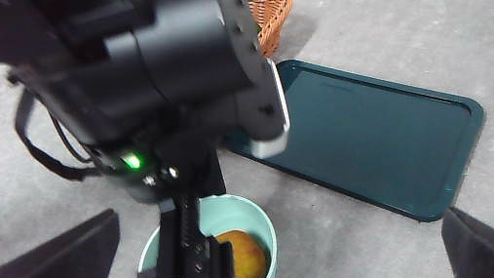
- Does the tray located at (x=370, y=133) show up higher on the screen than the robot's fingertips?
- Yes.
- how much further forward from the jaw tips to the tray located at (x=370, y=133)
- Approximately 34.3 centimetres.
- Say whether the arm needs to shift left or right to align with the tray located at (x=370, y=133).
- The answer is right.
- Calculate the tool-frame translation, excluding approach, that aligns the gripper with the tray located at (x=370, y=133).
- You'd move 10.0 centimetres right and 12.1 centimetres down.
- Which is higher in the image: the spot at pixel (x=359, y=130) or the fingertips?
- In the image, the spot at pixel (x=359, y=130) appears higher than the fingertips.
